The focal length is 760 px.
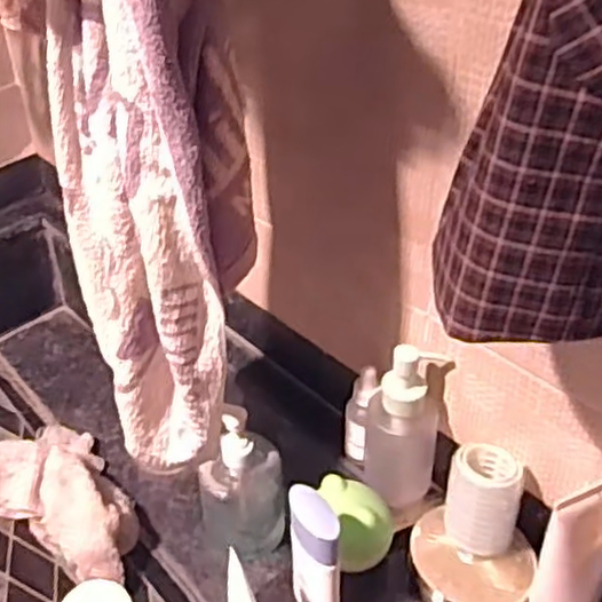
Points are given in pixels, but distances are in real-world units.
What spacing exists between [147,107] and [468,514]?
13.85 inches

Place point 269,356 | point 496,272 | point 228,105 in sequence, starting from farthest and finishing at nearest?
point 269,356
point 228,105
point 496,272

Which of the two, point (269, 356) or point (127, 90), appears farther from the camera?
point (269, 356)

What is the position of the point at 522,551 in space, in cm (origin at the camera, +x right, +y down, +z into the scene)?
(14.6, 16.9, 57.7)

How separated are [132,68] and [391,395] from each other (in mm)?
314

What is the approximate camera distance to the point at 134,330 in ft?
1.665

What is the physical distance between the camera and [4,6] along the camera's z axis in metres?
0.468

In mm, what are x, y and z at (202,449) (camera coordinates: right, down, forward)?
(-79, 111, 585)

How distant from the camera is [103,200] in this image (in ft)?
1.502

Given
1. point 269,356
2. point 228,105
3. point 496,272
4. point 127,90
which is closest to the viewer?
point 496,272

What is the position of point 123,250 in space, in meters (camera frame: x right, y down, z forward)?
(-0.114, -0.033, 0.465)

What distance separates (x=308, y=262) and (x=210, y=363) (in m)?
0.159

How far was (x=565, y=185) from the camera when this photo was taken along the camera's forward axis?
30.9 cm

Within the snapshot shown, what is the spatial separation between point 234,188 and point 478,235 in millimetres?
181

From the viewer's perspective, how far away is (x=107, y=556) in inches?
27.83

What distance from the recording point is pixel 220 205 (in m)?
0.460

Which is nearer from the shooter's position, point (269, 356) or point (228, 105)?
point (228, 105)

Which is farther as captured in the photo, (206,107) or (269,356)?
(269,356)

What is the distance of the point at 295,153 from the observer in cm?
59.7

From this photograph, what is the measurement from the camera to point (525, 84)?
290 millimetres

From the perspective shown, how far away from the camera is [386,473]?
24.97 inches

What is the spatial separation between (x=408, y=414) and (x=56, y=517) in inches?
14.13

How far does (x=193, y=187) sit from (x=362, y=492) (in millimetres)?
277
